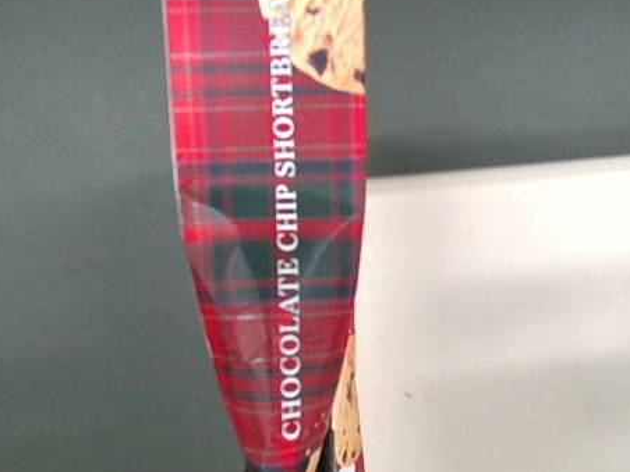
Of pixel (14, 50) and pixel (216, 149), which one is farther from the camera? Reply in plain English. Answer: Between pixel (216, 149) and pixel (14, 50), the greater distance from the camera belongs to pixel (14, 50).
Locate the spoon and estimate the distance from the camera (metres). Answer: I can't spot any spoon.
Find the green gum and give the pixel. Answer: No green gum in view, so I can't say.
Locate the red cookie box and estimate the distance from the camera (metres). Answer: (278, 242), 0.104 metres
